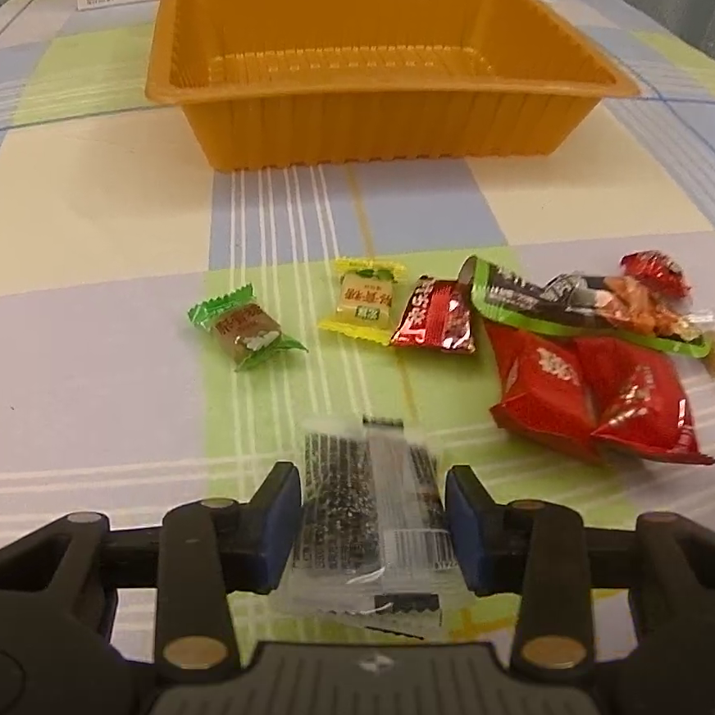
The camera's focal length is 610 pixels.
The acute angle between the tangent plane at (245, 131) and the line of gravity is 18°.
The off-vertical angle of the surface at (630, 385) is 57°.
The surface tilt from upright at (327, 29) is 9°.
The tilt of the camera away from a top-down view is 39°.
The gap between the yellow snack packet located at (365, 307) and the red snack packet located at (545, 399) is 3.8cm.
